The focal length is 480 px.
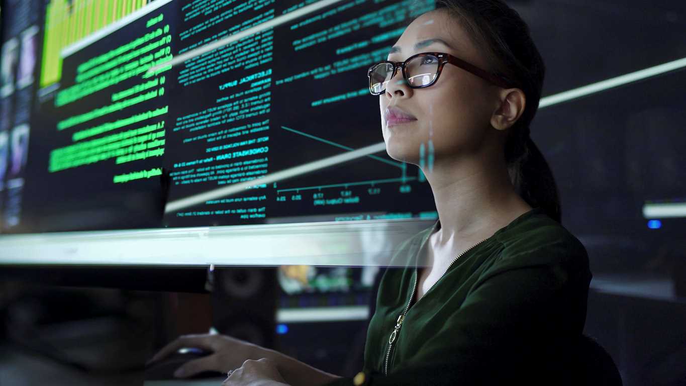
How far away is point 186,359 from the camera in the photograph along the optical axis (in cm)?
72

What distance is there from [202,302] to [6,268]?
1.09 m

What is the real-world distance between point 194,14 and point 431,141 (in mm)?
625

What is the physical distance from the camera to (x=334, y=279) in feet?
2.24

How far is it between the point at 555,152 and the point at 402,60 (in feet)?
0.99

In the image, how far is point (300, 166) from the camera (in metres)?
0.71

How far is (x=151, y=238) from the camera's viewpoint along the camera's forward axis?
0.92m

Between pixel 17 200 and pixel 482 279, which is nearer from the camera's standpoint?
pixel 482 279

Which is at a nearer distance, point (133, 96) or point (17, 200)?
point (133, 96)

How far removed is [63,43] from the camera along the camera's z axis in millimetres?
1330

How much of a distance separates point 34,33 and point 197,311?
4.00 feet

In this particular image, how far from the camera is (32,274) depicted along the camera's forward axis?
140cm

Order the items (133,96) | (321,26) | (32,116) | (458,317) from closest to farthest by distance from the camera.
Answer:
(458,317) → (321,26) → (133,96) → (32,116)

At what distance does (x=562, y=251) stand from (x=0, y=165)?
1.79 metres

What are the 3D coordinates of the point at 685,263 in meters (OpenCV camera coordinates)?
(0.39, 0.08, 0.55)

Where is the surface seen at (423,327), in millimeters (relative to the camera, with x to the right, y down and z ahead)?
(72, 120, 432)

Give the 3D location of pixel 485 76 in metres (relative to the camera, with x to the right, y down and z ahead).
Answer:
(0.15, -0.13, 0.52)

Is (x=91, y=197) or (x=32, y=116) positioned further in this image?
(x=32, y=116)

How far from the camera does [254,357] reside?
64cm

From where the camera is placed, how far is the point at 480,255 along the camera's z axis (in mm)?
464

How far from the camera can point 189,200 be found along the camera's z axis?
87 cm

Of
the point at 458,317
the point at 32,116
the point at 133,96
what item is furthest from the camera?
the point at 32,116

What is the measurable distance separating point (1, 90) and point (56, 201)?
73 cm
